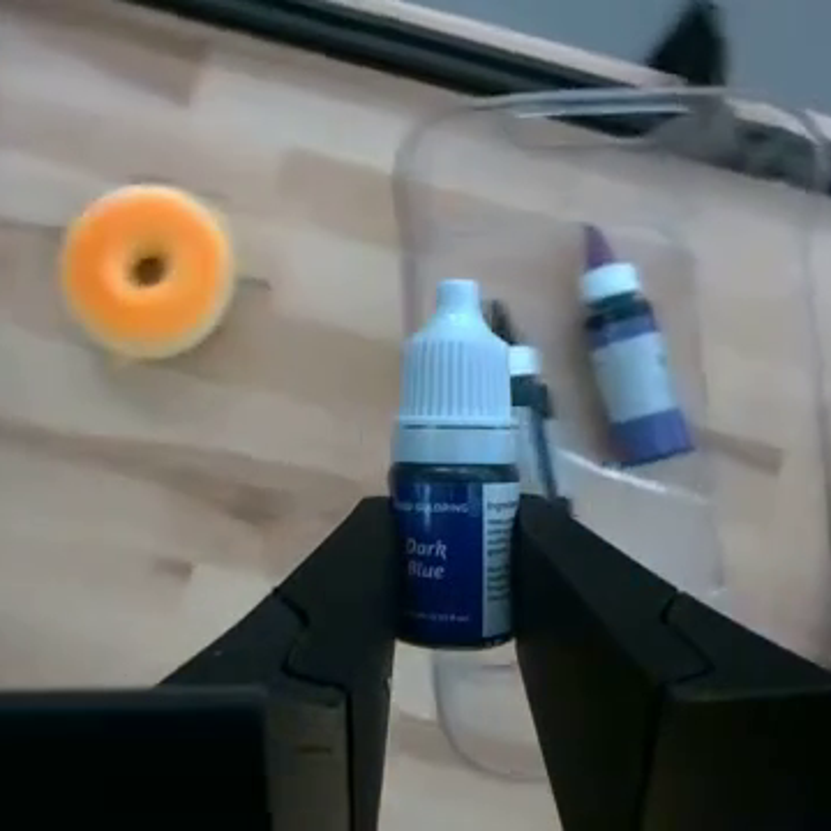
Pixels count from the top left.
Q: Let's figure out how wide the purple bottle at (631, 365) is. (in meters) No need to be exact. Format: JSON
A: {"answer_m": 0.03}
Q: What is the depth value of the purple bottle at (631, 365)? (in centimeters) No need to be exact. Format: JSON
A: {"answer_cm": 36}
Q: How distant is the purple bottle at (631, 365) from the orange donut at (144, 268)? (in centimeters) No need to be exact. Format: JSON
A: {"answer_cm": 24}
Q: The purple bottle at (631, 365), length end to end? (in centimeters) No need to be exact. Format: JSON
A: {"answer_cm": 12}
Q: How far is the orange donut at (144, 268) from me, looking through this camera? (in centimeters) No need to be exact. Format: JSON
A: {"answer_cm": 36}
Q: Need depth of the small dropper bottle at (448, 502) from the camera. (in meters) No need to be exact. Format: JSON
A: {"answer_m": 0.09}
